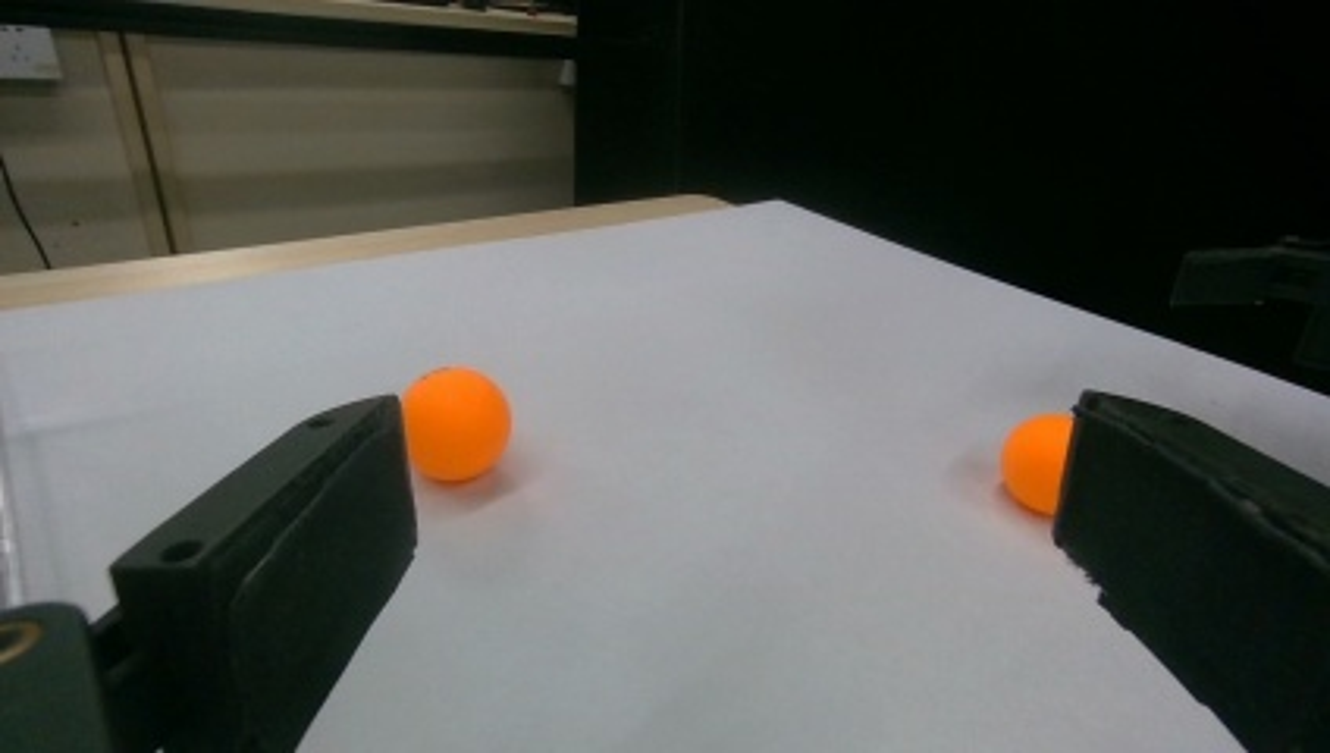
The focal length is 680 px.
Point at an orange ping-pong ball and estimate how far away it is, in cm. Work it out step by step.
Pixel: (456, 403)
Opposite edges: (452, 367), (463, 477)
Apparent size = sqrt((463 - 452)^2 + (477 - 367)^2) = 111 px
Physical size: about 3.8 cm
Distance = focal length * physical size / apparent size = 680 * 3.8 / 111 = 23.3 cm
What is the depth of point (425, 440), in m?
0.228
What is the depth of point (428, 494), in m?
0.240
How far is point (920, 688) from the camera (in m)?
0.197
